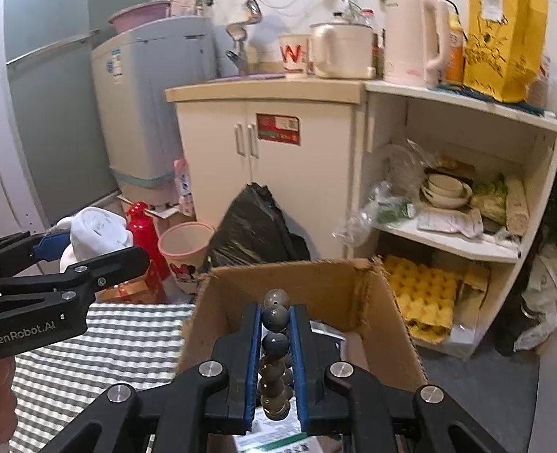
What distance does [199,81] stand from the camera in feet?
3.80

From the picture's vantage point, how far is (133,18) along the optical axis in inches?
39.01

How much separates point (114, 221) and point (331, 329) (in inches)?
12.39

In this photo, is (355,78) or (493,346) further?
(493,346)

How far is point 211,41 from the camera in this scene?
1.14m

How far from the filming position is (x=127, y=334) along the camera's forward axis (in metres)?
0.41

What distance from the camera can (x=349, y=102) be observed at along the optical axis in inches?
24.55

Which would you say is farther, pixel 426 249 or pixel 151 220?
pixel 151 220

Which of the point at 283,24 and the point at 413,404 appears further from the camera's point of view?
the point at 283,24

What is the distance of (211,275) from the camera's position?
373mm

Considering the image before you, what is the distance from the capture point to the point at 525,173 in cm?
68.5

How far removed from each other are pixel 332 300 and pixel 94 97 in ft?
4.87

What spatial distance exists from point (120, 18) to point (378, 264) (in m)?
1.45

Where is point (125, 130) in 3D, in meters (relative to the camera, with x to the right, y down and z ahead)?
(-0.648, -0.410, 1.103)

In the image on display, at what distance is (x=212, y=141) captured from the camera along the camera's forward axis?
38.50 inches

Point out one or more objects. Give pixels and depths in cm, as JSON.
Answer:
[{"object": "figurine", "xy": [96, 229], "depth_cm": 16.2}, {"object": "green-and-white packet", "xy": [285, 446], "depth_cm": 22.6}, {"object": "box", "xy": [396, 311], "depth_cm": 30.0}]

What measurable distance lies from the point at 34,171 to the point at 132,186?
0.54 m

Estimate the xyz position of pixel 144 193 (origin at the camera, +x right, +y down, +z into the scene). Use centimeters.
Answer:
(-59.6, -14.9, 123.3)
